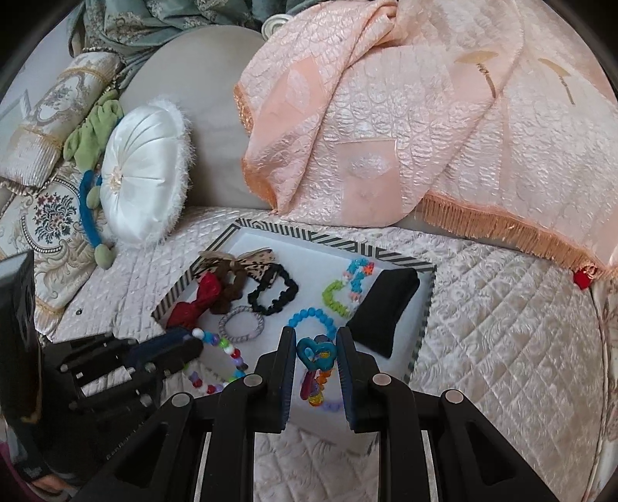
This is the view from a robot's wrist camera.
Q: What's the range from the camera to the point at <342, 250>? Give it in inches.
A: 13.0 inches
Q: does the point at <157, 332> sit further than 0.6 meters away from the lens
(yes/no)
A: No
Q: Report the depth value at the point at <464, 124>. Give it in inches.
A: 8.0 inches
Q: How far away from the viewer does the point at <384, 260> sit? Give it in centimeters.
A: 30.0 centimeters
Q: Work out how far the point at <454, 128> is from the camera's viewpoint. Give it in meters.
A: 0.212 meters
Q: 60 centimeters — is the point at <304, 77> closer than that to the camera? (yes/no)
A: Yes
